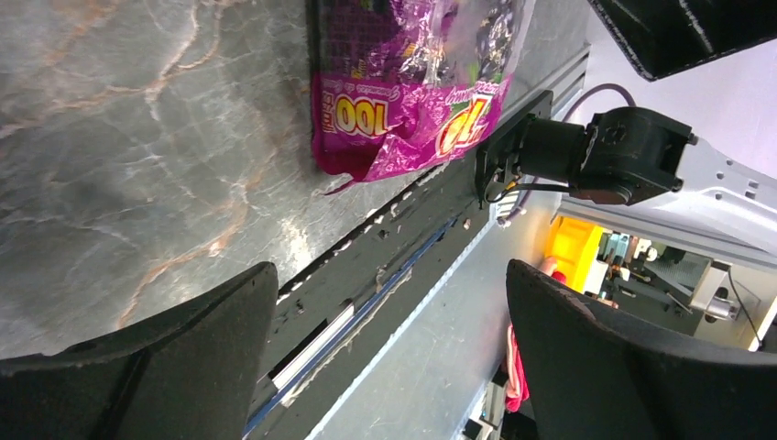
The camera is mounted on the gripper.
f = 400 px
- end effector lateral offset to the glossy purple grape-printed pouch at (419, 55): Right 0.5 inches.
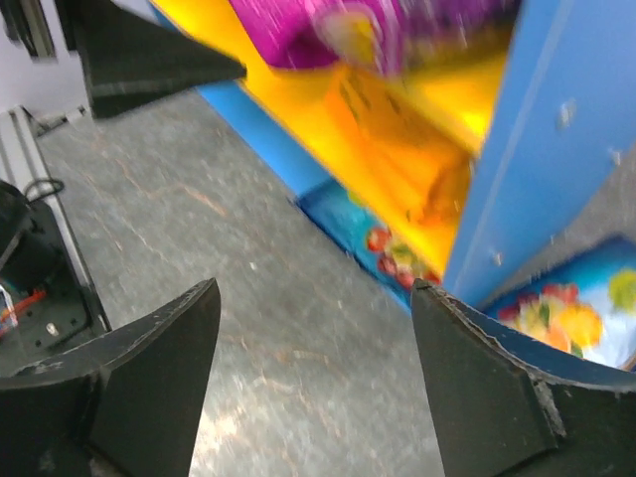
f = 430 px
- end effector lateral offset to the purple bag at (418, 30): Right 1.6 inches.
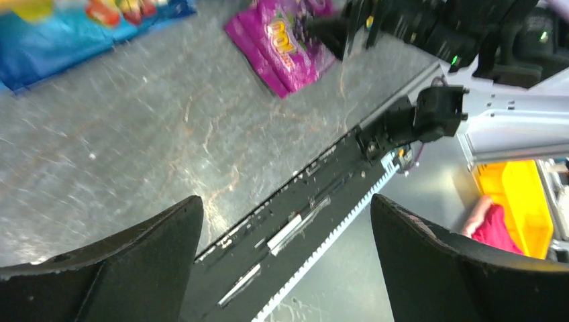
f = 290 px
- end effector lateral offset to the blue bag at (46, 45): Left 8.5 inches.
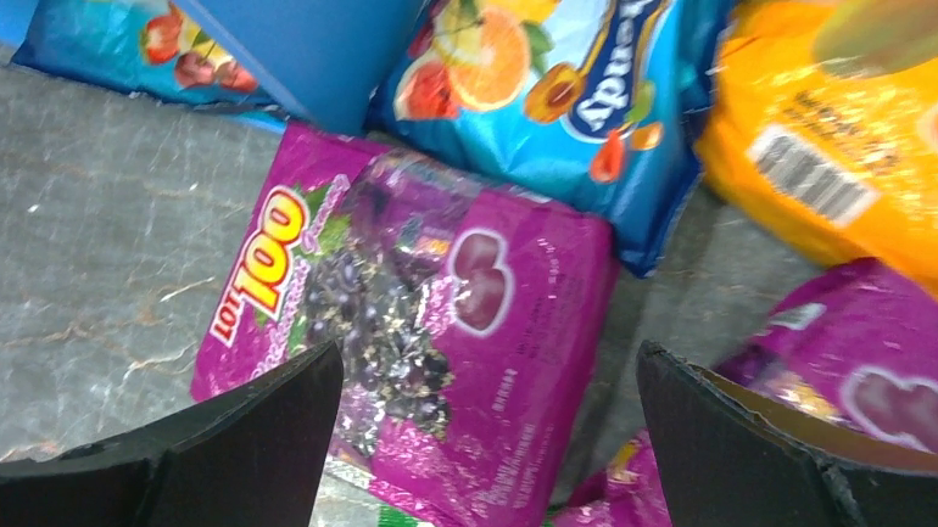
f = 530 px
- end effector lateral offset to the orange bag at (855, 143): Right 5.2 inches.
